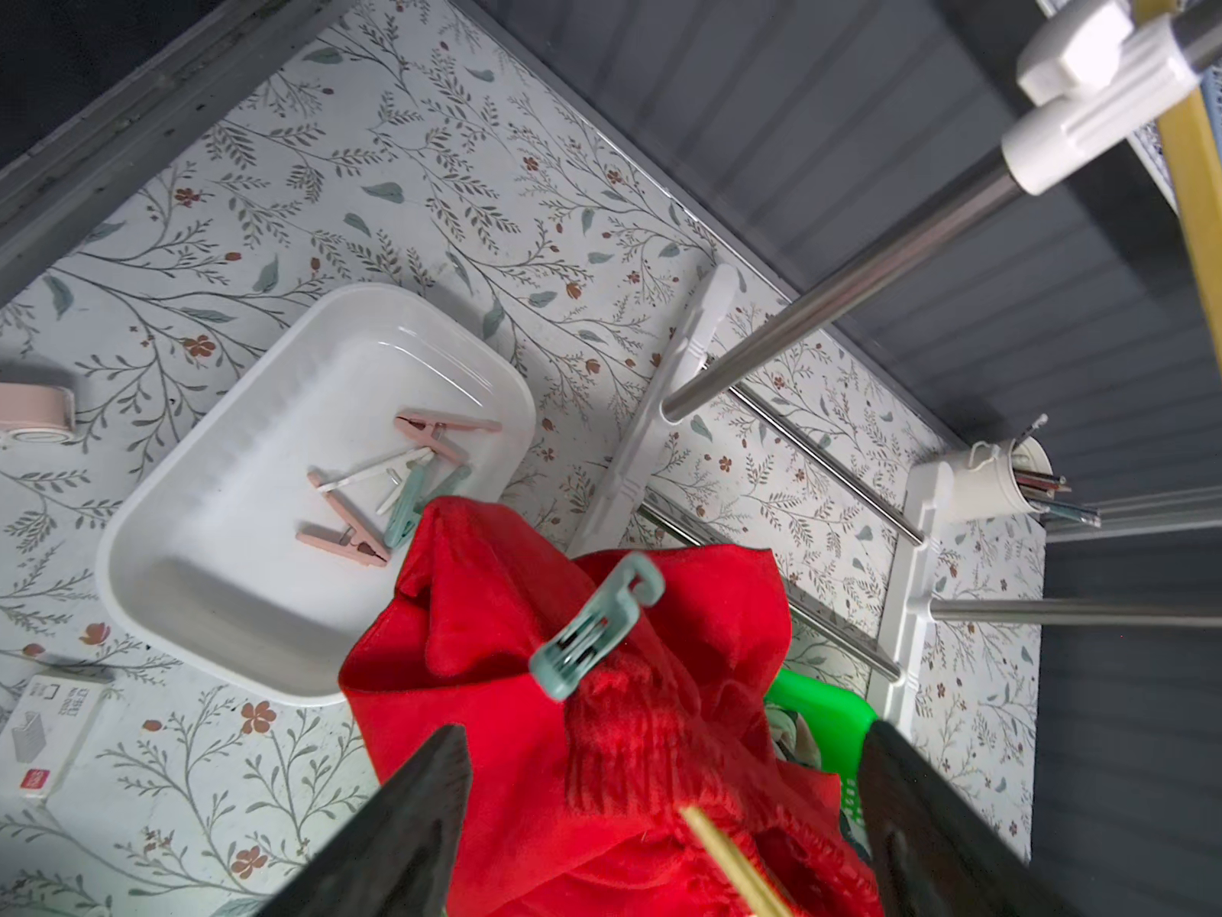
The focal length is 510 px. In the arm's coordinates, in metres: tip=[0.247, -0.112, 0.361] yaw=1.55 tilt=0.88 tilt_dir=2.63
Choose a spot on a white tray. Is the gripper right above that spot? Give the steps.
White tray: pixel (198, 571)
Going straight down, the gripper lands at: (432, 650)
Gap right in the picture ~ -0.143 m
Gap up in the picture ~ 0.049 m
Picture right, in the arm's axes = (cos(yaw), sin(yaw)) = (cos(1.55), sin(1.55)) = (0.021, 1.000)
Picture up, in the arm's axes = (-sin(yaw), cos(yaw)) = (-1.000, 0.021)
Move = gap right * picture right + gap up * picture up = -0.143 * (0.021, 1.000) + 0.049 * (-1.000, 0.021) = (-0.052, -0.142) m
Goal = tip + move = (0.247, -0.112) + (-0.052, -0.142) = (0.195, -0.254) m
Distance to move = sqrt((-0.052)**2 + (-0.142)**2) = 0.151 m
Lined up (within 0.02 m)? 0.151 >= 0.02, so no
